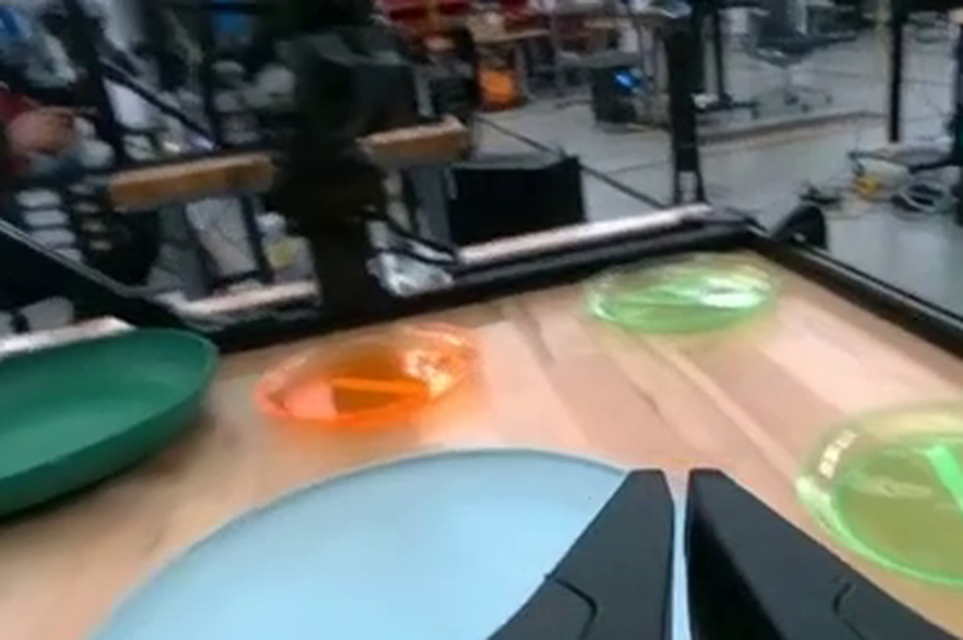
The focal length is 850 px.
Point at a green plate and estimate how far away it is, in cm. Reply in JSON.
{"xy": [9, 433], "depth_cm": 57.3}
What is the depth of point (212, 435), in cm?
55.7
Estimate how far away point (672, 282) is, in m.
0.712
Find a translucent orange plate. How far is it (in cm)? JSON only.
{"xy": [363, 383], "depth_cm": 58.2}
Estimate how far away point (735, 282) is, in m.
0.694
